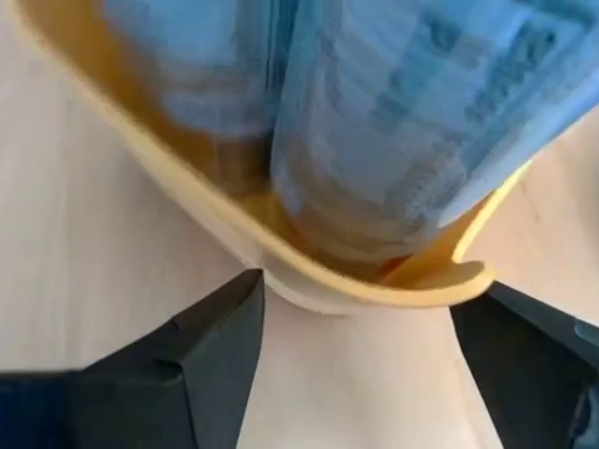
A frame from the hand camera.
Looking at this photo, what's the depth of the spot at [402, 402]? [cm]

15.4 cm.

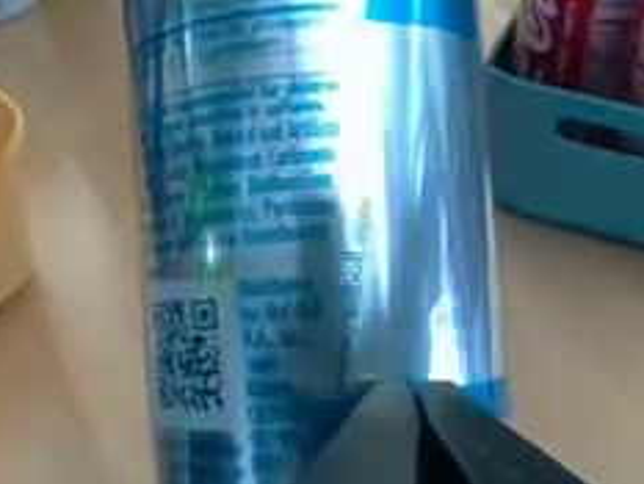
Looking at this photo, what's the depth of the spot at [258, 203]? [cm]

12.3 cm.

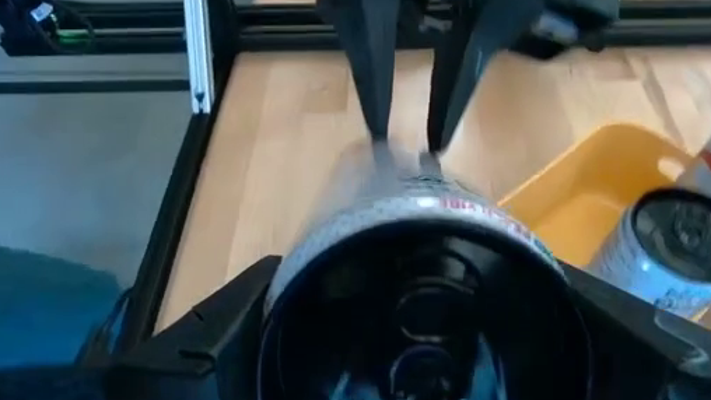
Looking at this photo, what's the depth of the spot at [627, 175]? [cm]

37.8 cm.

